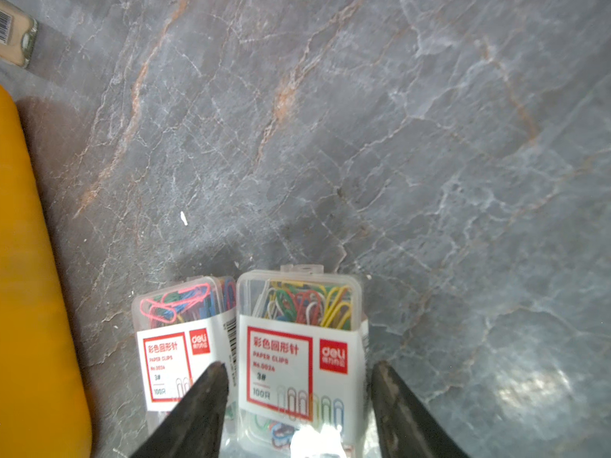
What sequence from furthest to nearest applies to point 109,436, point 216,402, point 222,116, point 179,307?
point 109,436 → point 222,116 → point 179,307 → point 216,402

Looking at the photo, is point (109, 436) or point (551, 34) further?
point (109, 436)

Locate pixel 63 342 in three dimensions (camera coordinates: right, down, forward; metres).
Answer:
(-0.168, 0.074, 0.173)

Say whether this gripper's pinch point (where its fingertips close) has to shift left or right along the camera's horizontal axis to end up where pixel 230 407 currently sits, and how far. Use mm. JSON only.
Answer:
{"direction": "left", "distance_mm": 30}

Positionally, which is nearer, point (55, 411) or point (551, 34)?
point (551, 34)

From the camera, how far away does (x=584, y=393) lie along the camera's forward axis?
8.6 centimetres

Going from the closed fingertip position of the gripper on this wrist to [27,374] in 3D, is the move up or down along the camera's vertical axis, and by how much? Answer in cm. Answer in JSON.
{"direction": "down", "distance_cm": 3.0}

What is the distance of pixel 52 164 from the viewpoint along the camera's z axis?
0.667 ft

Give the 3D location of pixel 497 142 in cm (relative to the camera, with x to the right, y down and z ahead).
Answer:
(7.1, -3.0, 9.6)

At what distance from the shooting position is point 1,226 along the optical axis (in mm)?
164

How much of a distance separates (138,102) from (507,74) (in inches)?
7.90

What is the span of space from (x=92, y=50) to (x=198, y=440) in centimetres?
25.2

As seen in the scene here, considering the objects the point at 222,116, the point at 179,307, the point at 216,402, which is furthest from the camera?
the point at 222,116

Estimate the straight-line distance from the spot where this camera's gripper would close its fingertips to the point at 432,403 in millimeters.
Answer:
54

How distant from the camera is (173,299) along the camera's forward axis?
0.120 meters

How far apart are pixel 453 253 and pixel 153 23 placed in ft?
0.709

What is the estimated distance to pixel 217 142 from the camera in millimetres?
143

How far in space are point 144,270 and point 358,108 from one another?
0.508ft

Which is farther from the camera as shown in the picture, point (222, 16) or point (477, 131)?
point (222, 16)

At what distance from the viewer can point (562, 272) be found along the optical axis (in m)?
0.089

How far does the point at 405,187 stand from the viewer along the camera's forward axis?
107 millimetres

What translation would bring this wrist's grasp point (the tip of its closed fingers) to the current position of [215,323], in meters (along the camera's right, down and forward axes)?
(-0.037, -0.012, 0.015)

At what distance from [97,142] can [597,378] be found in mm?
285

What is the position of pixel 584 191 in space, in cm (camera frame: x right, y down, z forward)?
(9.2, -1.2, 8.7)

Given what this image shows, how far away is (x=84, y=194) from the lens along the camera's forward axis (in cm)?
18.7

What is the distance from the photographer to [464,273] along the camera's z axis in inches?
3.90

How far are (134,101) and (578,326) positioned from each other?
0.813 feet
